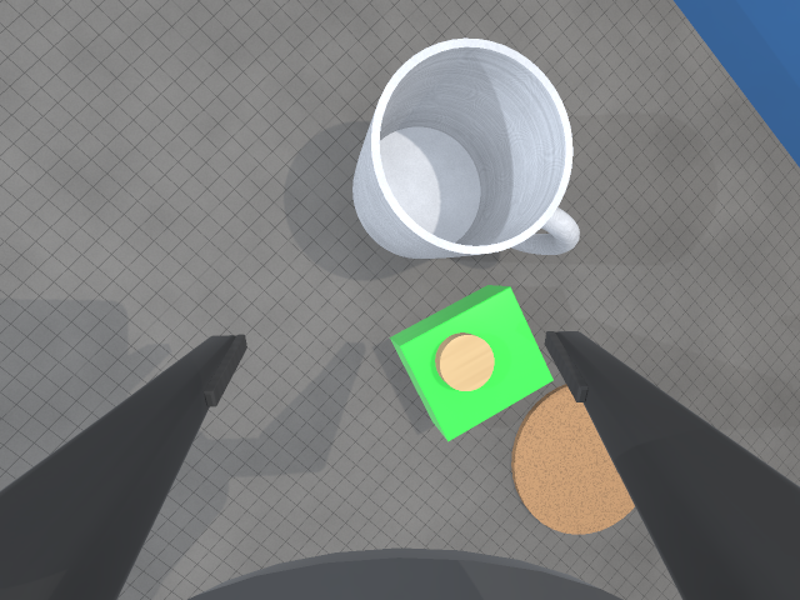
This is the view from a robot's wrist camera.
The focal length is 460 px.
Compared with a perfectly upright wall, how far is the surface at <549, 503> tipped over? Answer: 90°
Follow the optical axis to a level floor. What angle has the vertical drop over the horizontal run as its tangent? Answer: 79°
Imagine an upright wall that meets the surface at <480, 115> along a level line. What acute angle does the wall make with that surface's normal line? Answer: 89°
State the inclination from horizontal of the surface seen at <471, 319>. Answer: 0°
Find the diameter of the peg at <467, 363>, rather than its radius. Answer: 1.1 inches
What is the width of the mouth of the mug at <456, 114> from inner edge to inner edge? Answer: 2.7 inches
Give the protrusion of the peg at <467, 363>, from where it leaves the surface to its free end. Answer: 0.3 inches
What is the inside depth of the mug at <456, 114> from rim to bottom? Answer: 3.3 inches
